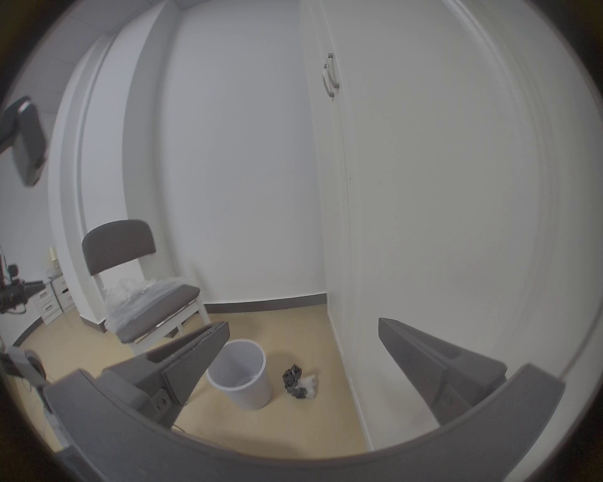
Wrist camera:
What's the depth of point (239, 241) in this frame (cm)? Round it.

Estimated at 96 centimetres.

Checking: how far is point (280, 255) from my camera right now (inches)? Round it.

Looks like 40 inches.

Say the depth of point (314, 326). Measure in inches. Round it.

About 36 inches from the camera.

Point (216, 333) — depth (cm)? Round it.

7 centimetres or so.

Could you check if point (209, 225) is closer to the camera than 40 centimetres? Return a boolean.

False

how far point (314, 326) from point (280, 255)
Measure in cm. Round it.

Straight line: 49 centimetres.

